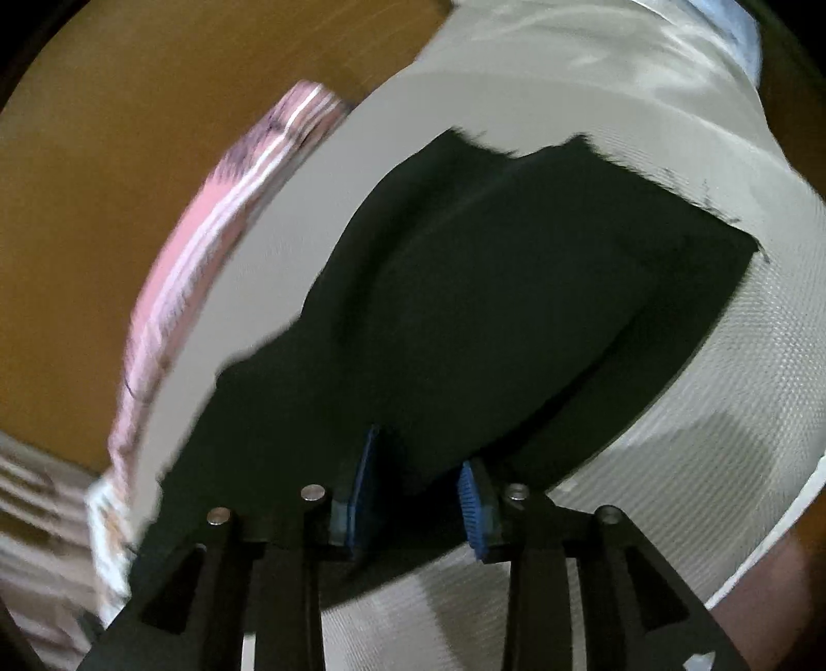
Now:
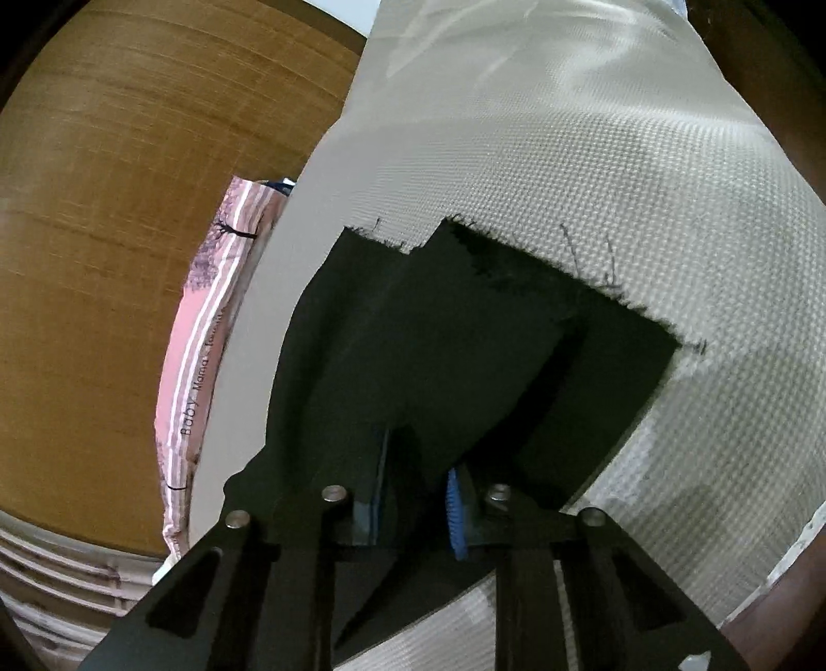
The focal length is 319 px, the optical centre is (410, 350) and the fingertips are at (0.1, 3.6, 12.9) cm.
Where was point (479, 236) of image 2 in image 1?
[599, 157]
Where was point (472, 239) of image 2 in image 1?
[592, 158]
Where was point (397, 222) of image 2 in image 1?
[501, 137]
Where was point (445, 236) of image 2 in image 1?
[567, 149]
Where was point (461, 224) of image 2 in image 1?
[585, 143]
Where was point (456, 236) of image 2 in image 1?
[578, 151]
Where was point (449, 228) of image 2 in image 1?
[574, 143]
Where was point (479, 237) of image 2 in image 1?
[599, 158]
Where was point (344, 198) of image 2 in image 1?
[421, 119]
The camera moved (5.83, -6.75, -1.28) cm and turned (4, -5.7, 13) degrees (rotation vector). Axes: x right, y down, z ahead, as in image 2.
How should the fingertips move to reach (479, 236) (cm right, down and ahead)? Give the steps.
Match in image 1: (599, 157)
Lens distortion: too large to triangulate
Depth ≈ 14.4 cm
Right of the camera ≈ 3.3 cm
Down from the camera ≈ -5.5 cm
Offset = (right, down, depth) - fingertips = (3.3, -5.5, 14.4) - (0.1, 3.6, 12.9) = (3.2, -9.1, 1.5) cm
Between the fingers? no
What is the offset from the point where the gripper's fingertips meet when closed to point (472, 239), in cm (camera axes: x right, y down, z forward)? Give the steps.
Match in image 1: (592, 158)
Lens distortion: too large to triangulate
Depth ≈ 14.3 cm
Right of the camera ≈ 2.9 cm
Down from the camera ≈ -5.3 cm
Offset = (right, down, depth) - fingertips = (2.9, -5.3, 14.3) - (0.1, 3.6, 12.9) = (2.8, -8.9, 1.4) cm
Between the fingers? no
